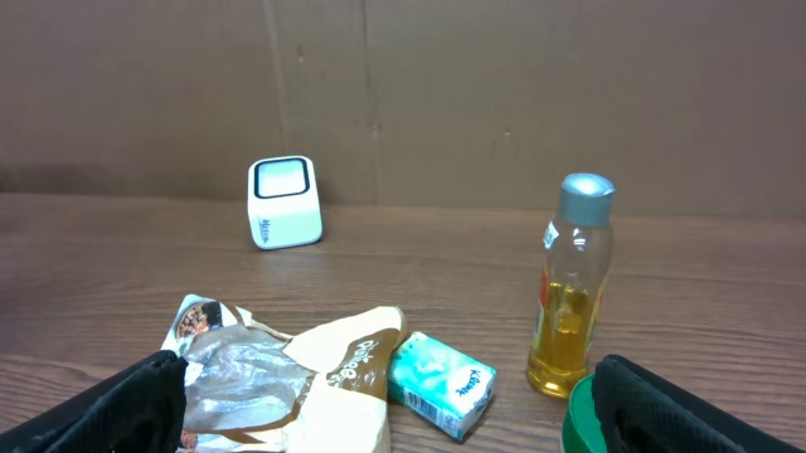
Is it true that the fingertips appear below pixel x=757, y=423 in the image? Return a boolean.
False.
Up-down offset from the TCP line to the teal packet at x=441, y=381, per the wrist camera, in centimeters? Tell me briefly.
15.4 centimetres down in the tool frame.
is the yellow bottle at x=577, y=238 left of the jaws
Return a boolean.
False
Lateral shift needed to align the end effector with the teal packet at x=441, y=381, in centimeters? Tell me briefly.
Roughly 2.9 centimetres right for the teal packet at x=441, y=381.
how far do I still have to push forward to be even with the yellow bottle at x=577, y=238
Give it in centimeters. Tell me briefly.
Estimated 16.2 centimetres.
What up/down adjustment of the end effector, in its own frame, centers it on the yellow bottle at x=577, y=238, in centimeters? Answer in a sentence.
The TCP, moving up or down in the gripper's frame to center on the yellow bottle at x=577, y=238, needs to go 4.5 centimetres down.
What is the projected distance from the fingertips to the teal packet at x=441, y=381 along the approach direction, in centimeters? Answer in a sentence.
The teal packet at x=441, y=381 is 14.9 centimetres ahead.
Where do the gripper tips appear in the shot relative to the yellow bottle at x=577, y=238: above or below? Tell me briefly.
The gripper tips appear below the yellow bottle at x=577, y=238 in the shot.
